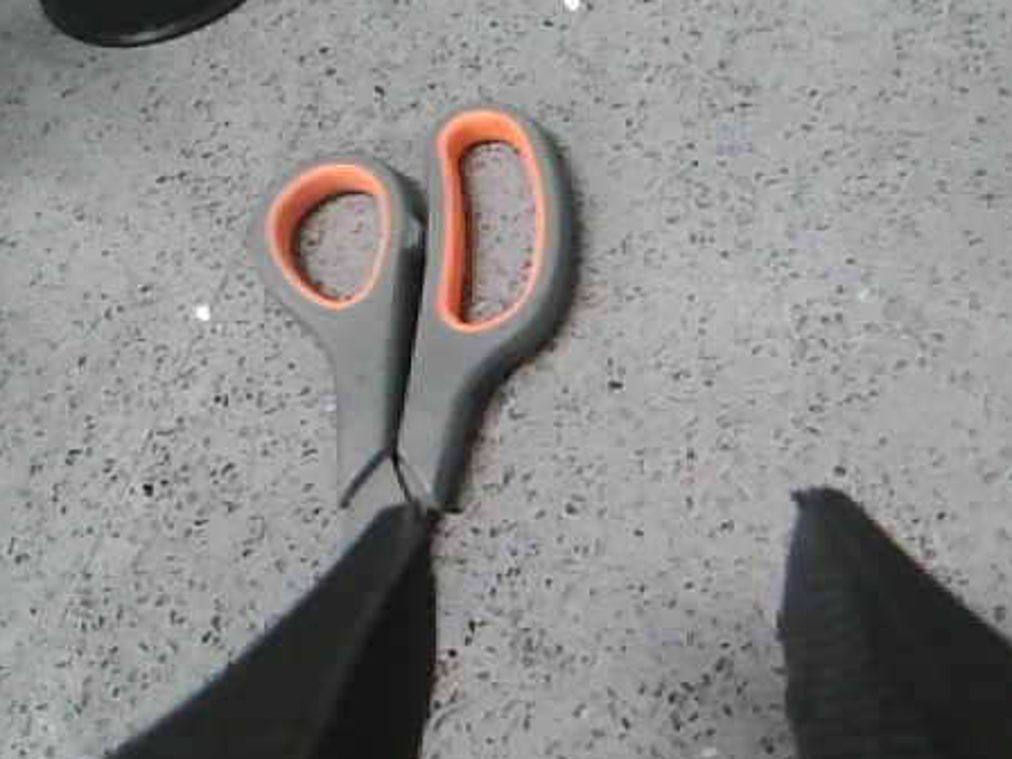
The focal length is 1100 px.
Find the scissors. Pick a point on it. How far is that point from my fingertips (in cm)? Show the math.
Where the fingertips would meet: pixel (622, 579), depth ≈ 11.7 cm
Scissors: pixel (419, 369), depth ≈ 24.5 cm
Forward = object depth - fingertip depth = 24.5 - 11.7 = 12.8 cm
Right of the fingertips ≈ -4.4 cm
Down from the fingertips ≈ -1.2 cm
Distance = √(forward² + right² + down²) = √(12.8² + (-4.4)² + (-1.2)²) = 13.6 cm
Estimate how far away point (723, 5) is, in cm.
30.3
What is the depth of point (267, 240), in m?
0.271
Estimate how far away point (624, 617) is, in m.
0.218
